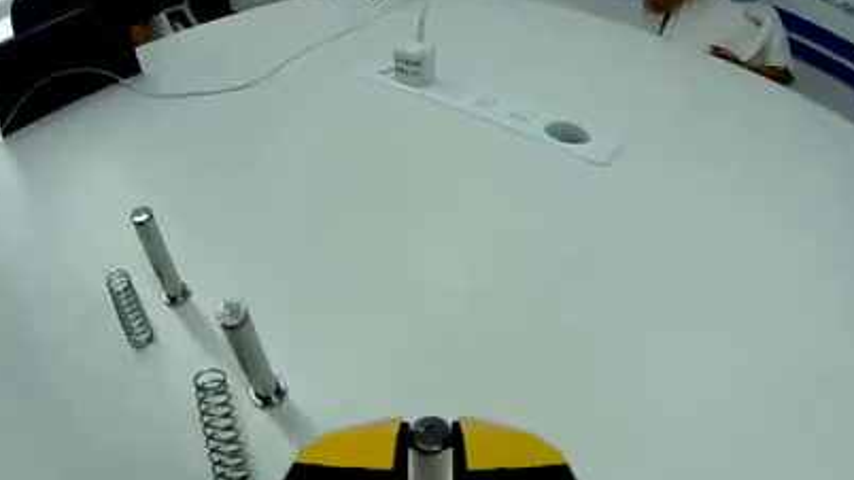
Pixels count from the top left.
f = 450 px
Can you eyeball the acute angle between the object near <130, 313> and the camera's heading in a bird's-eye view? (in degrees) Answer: 46
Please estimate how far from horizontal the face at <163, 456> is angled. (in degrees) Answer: 0
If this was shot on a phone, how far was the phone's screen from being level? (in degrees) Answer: 49
